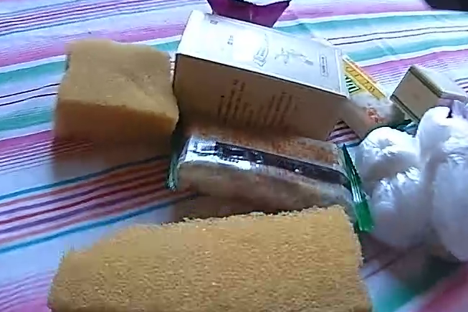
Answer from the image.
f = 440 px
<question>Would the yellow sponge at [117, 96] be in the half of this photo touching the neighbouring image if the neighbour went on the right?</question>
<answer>no</answer>
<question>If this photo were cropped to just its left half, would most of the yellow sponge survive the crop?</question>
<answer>yes</answer>
